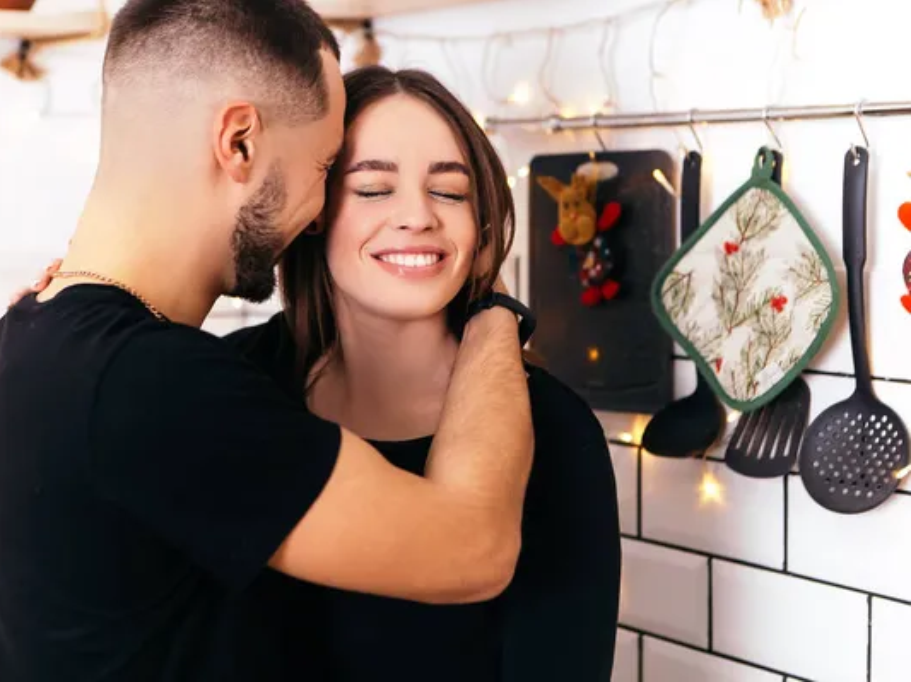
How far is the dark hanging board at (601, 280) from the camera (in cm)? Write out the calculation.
Edges: (601, 151), (601, 410)
True size ≈ 31.6 cm
Size in the image = 410 - 151 = 259 px
Focal length ≈ 1230 px
Distance = focal length × true size / size in the image = 1230 × 31.6 / 259 = 150.1 cm
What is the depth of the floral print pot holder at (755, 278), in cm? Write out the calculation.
Edges: (764, 147), (739, 410)
True size ≈ 28.9 cm
Size in the image = √((764 - 739)² + (410 - 147)²) = 264 px
Distance = focal length × true size / size in the image = 1230 × 28.9 / 264 = 134.6 cm
